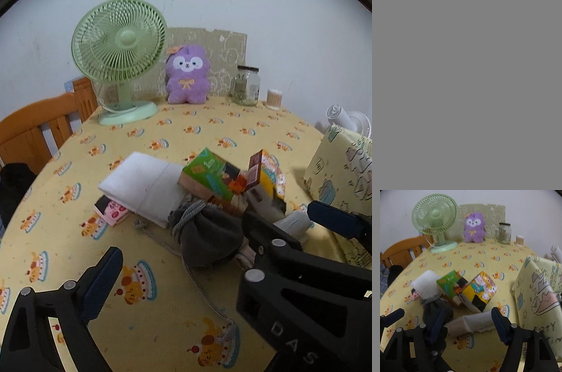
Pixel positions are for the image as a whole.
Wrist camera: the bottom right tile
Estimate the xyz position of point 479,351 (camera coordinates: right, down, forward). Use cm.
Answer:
(1.5, 10.9, 10.0)

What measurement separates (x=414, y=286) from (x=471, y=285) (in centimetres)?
14.9

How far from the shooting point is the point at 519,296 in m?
0.14

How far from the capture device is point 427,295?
174 mm

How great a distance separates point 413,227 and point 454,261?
1.974 feet

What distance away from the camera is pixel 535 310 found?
7.9 centimetres

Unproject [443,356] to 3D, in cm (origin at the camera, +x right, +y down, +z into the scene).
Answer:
(-4.3, 11.9, 9.3)

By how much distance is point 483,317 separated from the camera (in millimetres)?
130

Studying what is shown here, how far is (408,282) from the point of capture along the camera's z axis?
246 mm

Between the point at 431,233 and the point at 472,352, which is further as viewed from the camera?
the point at 431,233

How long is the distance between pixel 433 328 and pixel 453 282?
117 millimetres

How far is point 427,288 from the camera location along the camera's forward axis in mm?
182

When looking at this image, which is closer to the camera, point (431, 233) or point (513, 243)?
point (431, 233)

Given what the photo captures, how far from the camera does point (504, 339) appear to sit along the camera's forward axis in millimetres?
62

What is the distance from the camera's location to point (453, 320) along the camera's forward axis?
0.13 meters

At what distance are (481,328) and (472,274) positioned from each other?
6.30 inches

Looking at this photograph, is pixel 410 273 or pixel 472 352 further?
pixel 410 273
